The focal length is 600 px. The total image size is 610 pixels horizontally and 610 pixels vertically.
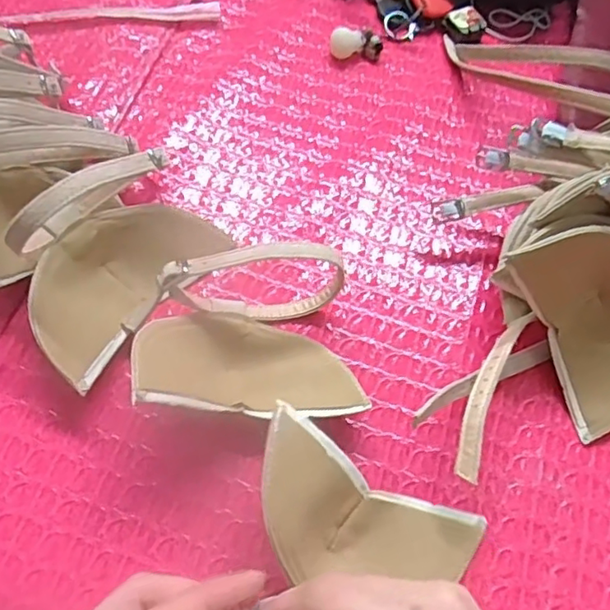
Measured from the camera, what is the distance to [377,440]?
31.8 cm

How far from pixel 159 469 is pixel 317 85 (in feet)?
0.941

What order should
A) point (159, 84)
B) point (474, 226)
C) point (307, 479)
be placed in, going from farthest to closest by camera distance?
point (159, 84), point (474, 226), point (307, 479)

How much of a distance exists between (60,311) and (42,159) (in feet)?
0.318

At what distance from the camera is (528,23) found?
47.2 centimetres

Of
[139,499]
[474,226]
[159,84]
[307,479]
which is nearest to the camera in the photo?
[307,479]

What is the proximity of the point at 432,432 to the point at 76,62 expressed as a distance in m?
0.349

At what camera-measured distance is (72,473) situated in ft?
0.993

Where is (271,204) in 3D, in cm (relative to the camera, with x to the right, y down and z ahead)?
(-2.1, -6.5, 38.5)

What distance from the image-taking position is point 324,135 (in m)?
0.412

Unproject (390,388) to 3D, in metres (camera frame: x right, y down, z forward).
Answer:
(0.048, 0.046, 0.332)

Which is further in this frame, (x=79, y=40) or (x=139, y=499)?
(x=79, y=40)

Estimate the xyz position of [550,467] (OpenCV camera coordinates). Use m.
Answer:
(0.130, 0.086, 0.316)

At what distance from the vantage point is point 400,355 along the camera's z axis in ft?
1.118

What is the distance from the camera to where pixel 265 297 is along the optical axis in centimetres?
35.3

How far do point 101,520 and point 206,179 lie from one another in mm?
215

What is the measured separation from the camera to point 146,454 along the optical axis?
30.9 cm

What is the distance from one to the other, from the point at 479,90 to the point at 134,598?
0.394 meters

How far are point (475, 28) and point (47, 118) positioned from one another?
317mm

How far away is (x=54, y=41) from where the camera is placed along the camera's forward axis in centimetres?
43.0

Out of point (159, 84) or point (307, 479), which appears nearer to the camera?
point (307, 479)

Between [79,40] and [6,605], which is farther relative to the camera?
[79,40]

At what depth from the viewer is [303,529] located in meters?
0.262
